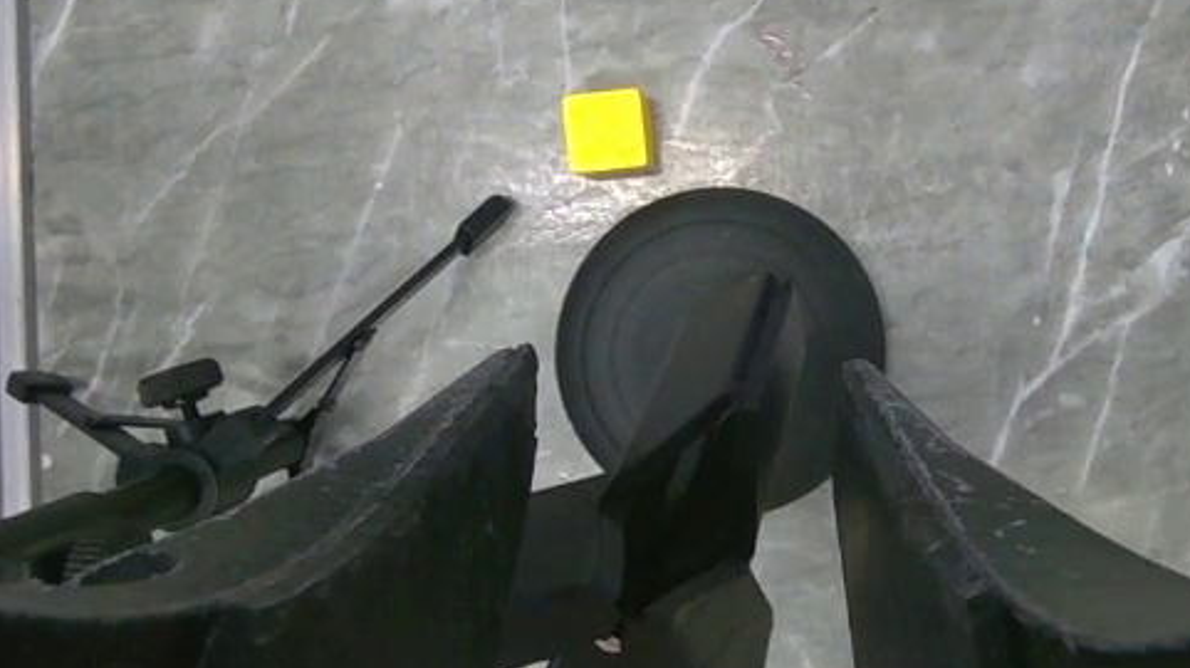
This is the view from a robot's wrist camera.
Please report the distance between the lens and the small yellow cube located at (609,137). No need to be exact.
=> 0.34 m.
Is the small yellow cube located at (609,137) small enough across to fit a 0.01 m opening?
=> No.
